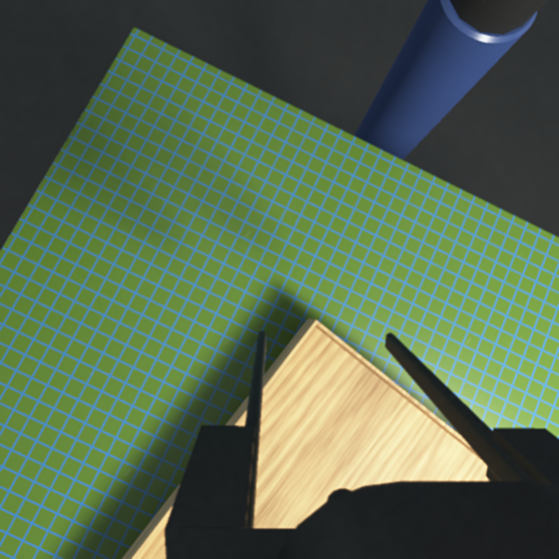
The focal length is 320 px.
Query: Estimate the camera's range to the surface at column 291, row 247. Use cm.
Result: I'd say 26.5 cm.
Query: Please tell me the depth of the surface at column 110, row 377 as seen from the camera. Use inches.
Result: Somewhere near 9.7 in.
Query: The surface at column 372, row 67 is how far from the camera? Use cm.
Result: I'd estimate 124.6 cm.
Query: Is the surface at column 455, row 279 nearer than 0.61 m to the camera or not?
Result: Yes
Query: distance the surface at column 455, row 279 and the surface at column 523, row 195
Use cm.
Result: roughly 129.1 cm
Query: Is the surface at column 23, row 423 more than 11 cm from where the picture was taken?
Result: Yes
